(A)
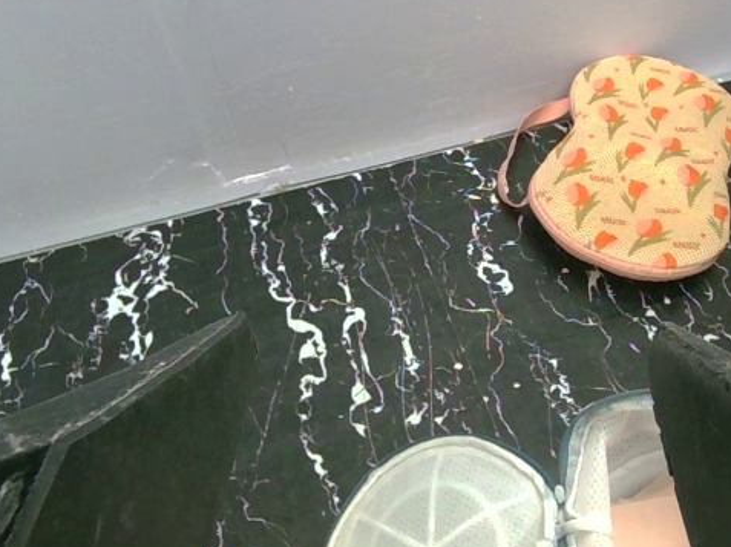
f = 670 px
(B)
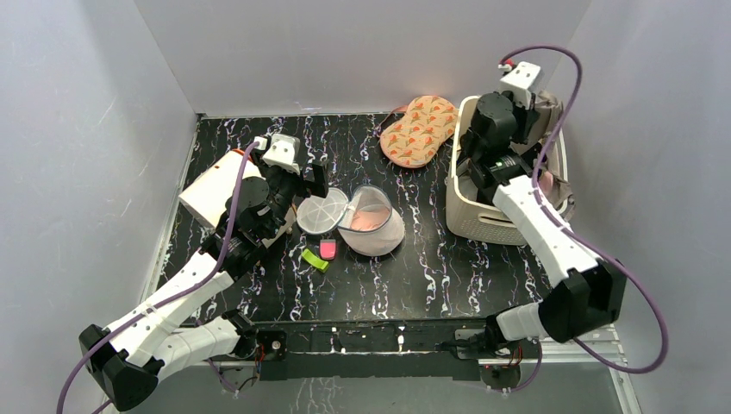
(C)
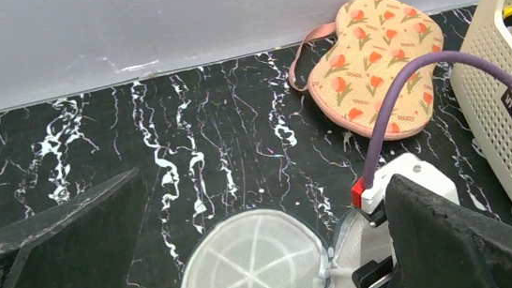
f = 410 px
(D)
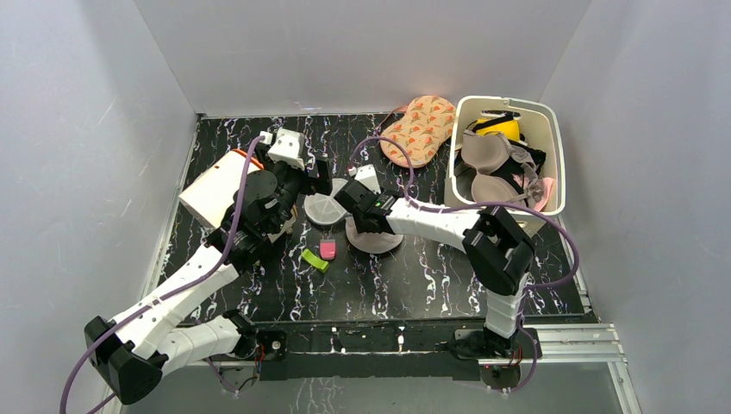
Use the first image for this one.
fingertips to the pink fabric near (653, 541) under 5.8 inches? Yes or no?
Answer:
No
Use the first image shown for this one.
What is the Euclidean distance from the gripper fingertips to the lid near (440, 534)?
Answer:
Roughly 11.5 inches.
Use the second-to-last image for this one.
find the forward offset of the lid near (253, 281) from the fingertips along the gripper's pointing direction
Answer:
The lid near (253, 281): 2.8 inches.
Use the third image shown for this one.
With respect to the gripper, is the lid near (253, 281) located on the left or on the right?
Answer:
It's left for the lid near (253, 281).
